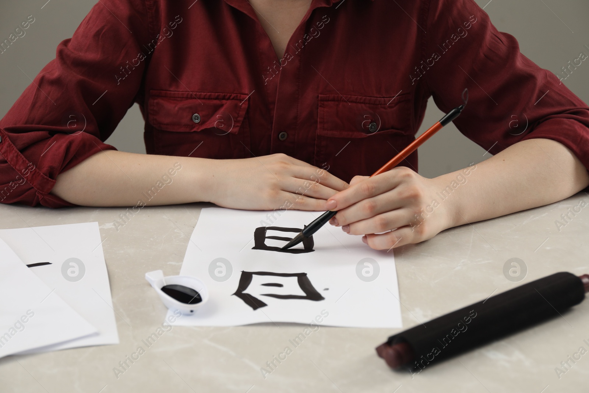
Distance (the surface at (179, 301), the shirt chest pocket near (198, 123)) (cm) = 36.7
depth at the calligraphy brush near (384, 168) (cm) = 83.5
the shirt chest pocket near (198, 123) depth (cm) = 102.3
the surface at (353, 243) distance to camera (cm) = 82.9
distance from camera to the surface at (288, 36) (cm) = 101.1
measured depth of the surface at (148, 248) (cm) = 80.9
